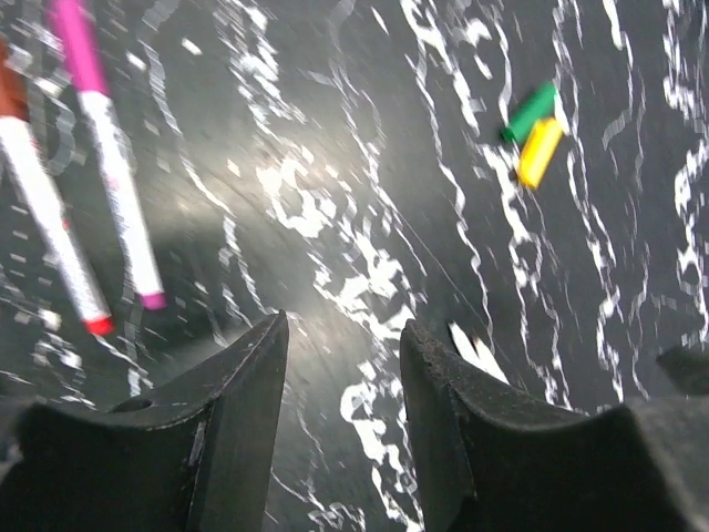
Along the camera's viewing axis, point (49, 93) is 19.4 cm out.
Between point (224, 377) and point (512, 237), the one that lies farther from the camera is point (512, 237).
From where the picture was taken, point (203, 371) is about 9.5 cm away.
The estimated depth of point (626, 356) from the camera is 31.9 cm.
